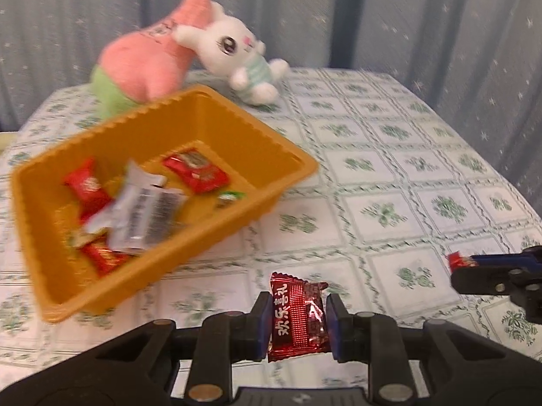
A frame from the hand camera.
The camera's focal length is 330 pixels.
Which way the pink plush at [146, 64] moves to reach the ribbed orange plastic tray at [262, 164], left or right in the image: right.
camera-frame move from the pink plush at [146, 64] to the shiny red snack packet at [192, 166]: 93 millimetres right, 153 millimetres down and 37 millimetres back
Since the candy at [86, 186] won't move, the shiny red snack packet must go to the left in the image to meet it.
